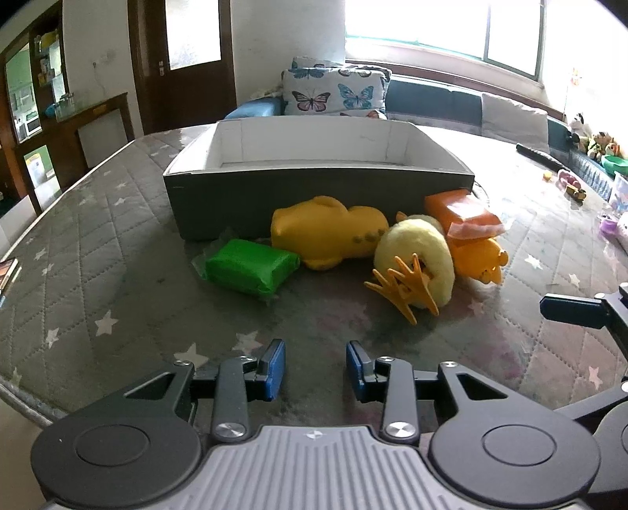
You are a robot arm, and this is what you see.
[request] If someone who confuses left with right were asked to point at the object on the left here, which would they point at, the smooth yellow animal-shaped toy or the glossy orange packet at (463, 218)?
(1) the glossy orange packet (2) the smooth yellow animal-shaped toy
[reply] 1
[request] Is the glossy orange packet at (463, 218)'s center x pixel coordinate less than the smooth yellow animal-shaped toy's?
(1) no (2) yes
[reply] 1
